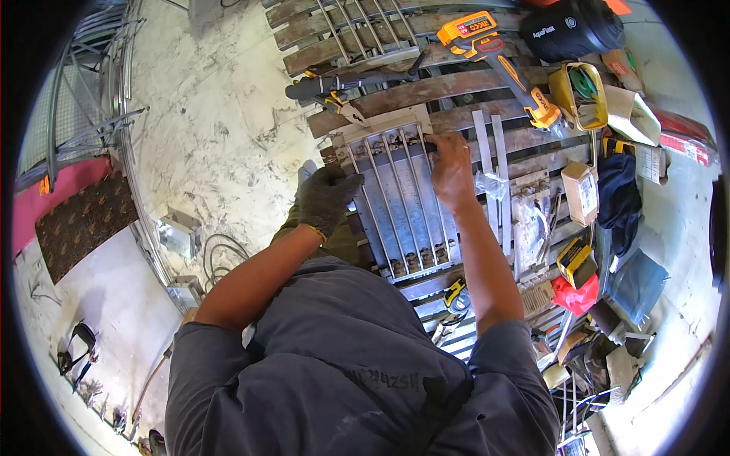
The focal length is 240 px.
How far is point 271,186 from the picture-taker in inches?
52.59

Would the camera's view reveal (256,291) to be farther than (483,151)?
No

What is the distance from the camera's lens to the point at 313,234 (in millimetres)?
379

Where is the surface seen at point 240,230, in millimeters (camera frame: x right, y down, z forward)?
(-910, -21, 1457)

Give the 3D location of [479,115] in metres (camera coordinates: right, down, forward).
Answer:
(0.231, -0.251, 0.417)

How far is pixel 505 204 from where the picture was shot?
49.9 cm

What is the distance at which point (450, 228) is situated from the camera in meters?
0.523

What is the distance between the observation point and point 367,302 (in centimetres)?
34.8

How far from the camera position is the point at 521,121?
413mm

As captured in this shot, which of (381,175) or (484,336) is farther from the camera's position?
(381,175)

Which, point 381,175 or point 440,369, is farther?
point 381,175

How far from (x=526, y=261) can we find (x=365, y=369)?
568 mm

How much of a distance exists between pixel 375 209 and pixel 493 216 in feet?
0.953

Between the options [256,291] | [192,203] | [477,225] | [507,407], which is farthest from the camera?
[192,203]

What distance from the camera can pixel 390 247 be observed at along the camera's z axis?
0.543 meters

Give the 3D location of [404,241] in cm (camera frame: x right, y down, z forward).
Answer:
(7.7, 2.0, 53.4)

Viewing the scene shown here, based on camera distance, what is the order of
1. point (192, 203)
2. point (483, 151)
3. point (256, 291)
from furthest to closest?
point (192, 203), point (483, 151), point (256, 291)

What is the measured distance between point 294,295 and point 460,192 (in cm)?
33.5

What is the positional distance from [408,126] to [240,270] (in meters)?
0.406

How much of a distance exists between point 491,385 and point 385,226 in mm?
386

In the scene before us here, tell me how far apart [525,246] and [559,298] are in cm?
32.5

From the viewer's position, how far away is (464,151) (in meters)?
0.393

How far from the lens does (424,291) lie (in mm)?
600
